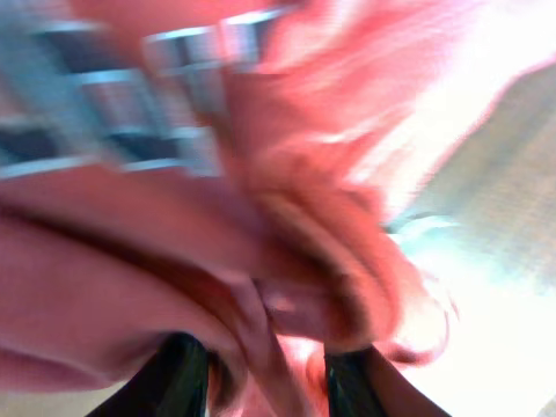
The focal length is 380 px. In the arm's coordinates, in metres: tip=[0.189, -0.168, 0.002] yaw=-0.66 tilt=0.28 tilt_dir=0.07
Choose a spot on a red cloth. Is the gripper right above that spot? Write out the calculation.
Red cloth: at (63, 264)
Spot straight below the gripper: (262, 342)
Error right in the image ≈ -0.046 m
Error up in the image ≈ 0.023 m
Image right, in the arm's axes = (cos(yaw), sin(yaw)) = (cos(-0.66), sin(-0.66)) = (0.790, -0.613)
Image up, in the arm's axes = (-sin(yaw), cos(yaw)) = (0.613, 0.790)
Move = error right · image right + error up · image up = -0.046 · (0.790, -0.613) + 0.023 · (0.613, 0.790) = (-0.022, 0.046) m
Target = tip + move = (0.189, -0.168) + (-0.022, 0.046) = (0.167, -0.122) m
Distance to move = √((-0.022)² + 0.046²) = 0.051 m
Lined up (within 0.02 m)? 0.051 ≥ 0.02, so no
